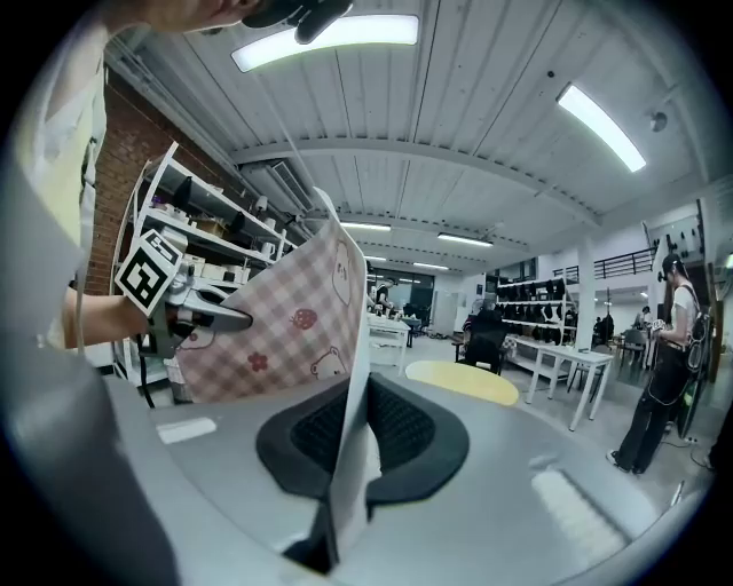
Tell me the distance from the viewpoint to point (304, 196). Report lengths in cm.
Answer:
271 cm
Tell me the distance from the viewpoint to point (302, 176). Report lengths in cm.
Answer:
247 cm
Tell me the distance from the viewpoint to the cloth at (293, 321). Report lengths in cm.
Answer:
25 cm
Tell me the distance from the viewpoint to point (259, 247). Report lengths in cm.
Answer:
275 cm
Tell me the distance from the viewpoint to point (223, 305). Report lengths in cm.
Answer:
21 cm
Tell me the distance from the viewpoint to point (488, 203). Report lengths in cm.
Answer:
237 cm
